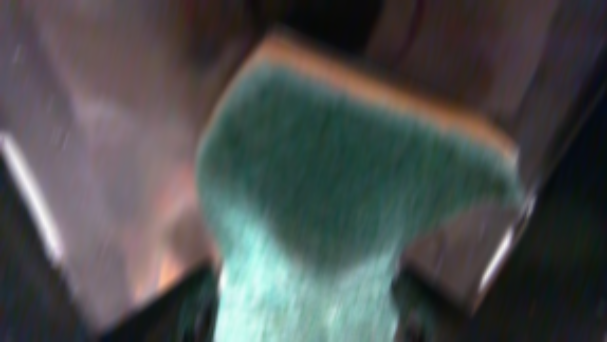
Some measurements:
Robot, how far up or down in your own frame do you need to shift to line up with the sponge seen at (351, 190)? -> Up: 1.4 inches.
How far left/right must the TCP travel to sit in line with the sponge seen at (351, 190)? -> Right: 0.4 inches.
